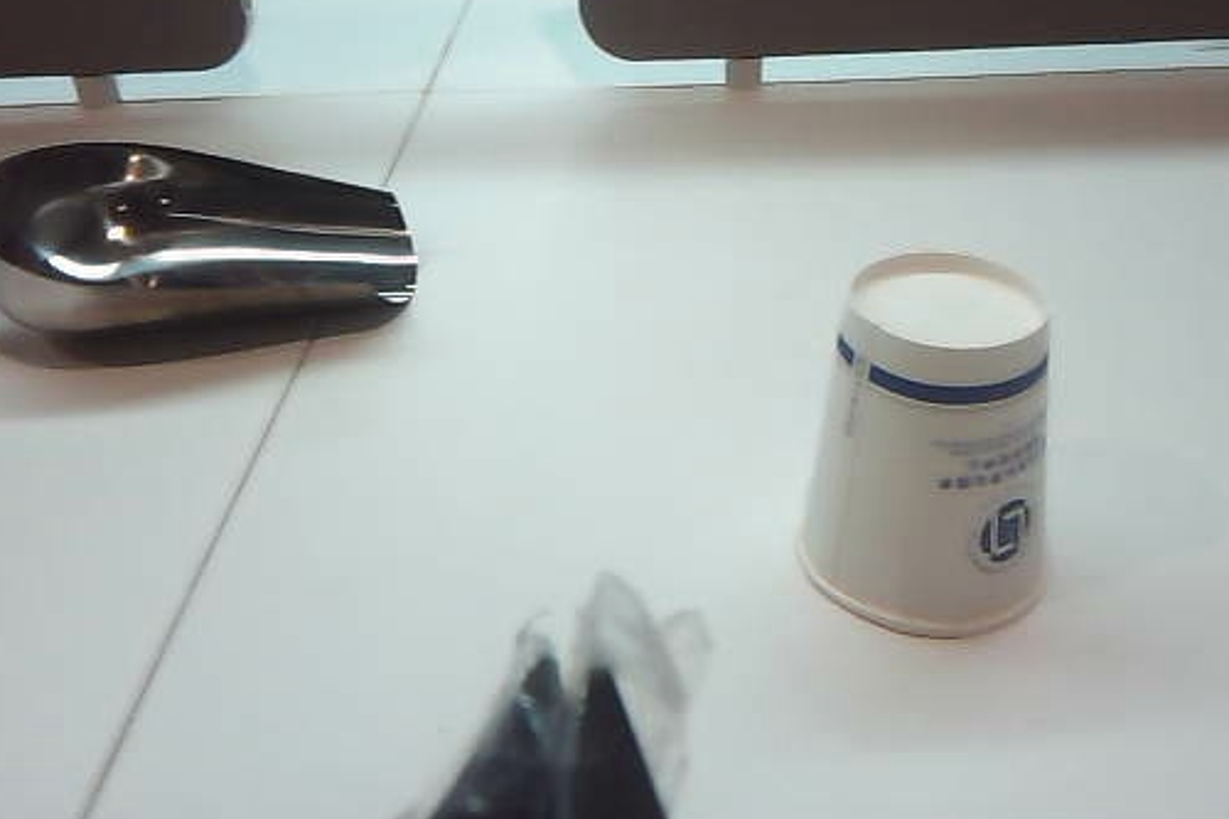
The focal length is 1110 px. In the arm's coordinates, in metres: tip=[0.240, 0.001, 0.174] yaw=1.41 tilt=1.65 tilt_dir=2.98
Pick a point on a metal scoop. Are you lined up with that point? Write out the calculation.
Metal scoop: pixel (94, 234)
Spot straight below the gripper: below the image
Gap right in the image ≈ -0.238 m
Gap up in the image ≈ 0.349 m
Image right, in the arm's axes = (cos(yaw), sin(yaw)) = (cos(1.41), sin(1.41)) = (0.160, 0.987)
Image up, in the arm's axes = (-sin(yaw), cos(yaw)) = (-0.987, 0.160)
Move = gap right × image right + gap up × image up = -0.238 × (0.160, 0.987) + 0.349 × (-0.987, 0.160) = (-0.383, -0.179) m
Goal = tip + move = (0.240, 0.001) + (-0.383, -0.179) = (-0.143, -0.178) m
Distance to move = √((-0.383)² + (-0.179)²) = 0.423 m
Lined up (within 0.02 m)? 0.423 ≥ 0.02, so no
